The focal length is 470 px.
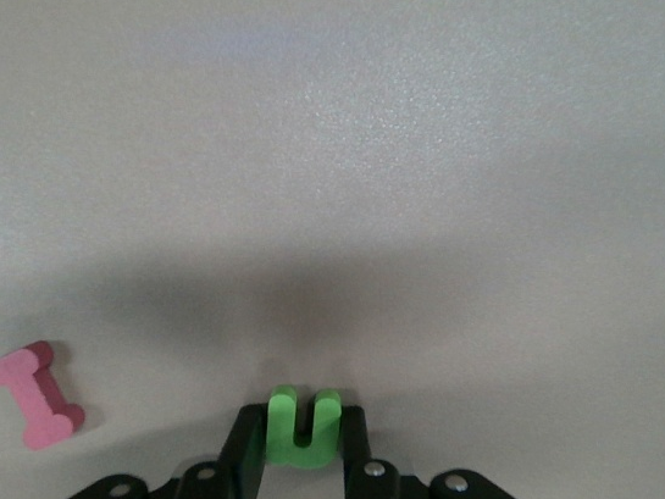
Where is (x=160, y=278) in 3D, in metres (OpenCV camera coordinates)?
(-0.055, 0.009, 0.151)

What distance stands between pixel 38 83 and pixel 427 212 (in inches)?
4.95

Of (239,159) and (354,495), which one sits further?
(239,159)

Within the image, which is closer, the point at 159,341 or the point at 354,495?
the point at 354,495

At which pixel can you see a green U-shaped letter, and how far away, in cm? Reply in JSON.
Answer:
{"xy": [303, 454], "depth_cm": 14.8}

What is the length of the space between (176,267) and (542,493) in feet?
0.475

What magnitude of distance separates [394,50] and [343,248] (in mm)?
62

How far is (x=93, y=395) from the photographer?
0.155 meters

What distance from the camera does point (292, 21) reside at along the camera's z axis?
142 millimetres

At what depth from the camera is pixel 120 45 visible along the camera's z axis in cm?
14.3

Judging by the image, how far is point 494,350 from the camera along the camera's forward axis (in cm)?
15.3

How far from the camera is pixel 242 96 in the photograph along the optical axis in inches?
5.69

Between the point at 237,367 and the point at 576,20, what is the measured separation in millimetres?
151

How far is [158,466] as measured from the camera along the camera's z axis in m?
0.158

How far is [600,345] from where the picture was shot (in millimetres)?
153

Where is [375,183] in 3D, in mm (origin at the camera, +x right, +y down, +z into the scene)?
(13, -20, 147)

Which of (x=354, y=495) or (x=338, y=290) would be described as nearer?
(x=354, y=495)

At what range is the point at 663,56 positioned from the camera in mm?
143
